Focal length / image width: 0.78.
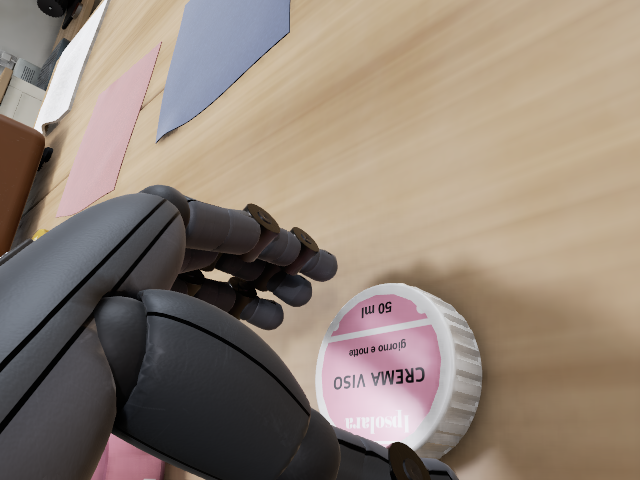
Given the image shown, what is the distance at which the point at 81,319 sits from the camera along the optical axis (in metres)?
0.072

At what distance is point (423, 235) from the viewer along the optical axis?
18.5 centimetres

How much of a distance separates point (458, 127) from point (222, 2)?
31.0cm

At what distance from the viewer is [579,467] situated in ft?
0.410

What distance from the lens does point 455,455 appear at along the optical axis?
14.8 centimetres

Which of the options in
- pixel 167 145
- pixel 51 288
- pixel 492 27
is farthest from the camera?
pixel 167 145

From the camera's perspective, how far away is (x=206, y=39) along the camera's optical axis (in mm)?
420

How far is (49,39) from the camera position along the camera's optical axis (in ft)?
8.715

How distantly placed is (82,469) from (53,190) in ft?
2.151

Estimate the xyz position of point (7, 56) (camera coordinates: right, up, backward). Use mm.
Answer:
(-1513, 889, -2435)

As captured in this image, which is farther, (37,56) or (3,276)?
(37,56)

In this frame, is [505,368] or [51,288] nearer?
[51,288]

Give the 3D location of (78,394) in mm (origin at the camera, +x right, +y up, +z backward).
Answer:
(-31, -20, -65)

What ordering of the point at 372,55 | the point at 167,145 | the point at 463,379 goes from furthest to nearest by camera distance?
the point at 167,145
the point at 372,55
the point at 463,379

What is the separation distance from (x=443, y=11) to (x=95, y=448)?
21.5 cm

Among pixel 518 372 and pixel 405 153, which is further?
pixel 405 153

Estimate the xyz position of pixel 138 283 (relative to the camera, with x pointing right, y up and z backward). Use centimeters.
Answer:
(-3.1, -0.8, -8.7)

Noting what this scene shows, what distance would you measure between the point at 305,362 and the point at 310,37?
0.628 feet

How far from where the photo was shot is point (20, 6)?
2.591 metres

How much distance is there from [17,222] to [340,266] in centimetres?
60.2

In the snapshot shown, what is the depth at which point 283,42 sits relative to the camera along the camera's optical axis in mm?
318

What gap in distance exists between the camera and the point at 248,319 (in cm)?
18.3

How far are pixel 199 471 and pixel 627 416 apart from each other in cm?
10.2
